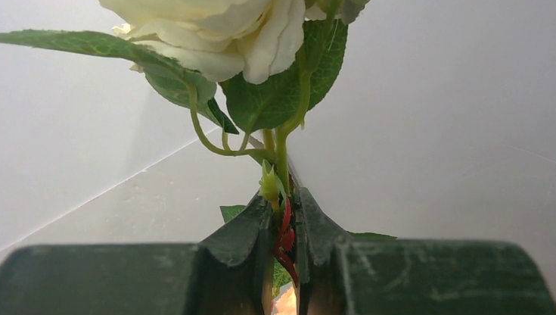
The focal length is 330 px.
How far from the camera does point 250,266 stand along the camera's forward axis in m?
0.061

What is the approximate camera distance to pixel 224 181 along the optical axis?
0.745m

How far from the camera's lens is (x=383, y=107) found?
60.6 cm

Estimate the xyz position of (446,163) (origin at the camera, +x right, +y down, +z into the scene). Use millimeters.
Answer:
(307, 12, 581)

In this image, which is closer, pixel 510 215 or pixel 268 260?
pixel 268 260

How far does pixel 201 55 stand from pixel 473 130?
1.834 feet

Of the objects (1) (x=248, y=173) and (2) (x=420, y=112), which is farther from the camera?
(1) (x=248, y=173)

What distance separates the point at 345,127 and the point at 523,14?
0.352 m

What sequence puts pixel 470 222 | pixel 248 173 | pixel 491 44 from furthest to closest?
pixel 248 173
pixel 470 222
pixel 491 44

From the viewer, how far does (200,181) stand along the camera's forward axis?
707mm

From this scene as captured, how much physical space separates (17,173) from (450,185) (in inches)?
28.72

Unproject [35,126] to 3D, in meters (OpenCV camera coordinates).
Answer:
(-0.392, -0.051, 0.536)

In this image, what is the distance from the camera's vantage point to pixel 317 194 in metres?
0.849

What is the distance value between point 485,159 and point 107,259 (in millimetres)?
619

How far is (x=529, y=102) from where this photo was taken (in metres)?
0.454

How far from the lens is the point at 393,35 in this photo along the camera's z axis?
20.88 inches

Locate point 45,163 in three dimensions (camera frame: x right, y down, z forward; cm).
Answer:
(-37.7, 0.9, 53.8)

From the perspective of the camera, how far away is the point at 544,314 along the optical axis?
29 mm

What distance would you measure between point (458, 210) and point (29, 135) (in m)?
0.759

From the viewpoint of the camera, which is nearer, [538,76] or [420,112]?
[538,76]

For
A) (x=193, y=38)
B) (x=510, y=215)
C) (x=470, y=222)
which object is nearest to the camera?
(x=193, y=38)

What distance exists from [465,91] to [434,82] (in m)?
0.049

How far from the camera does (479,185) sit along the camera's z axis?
1.842 ft
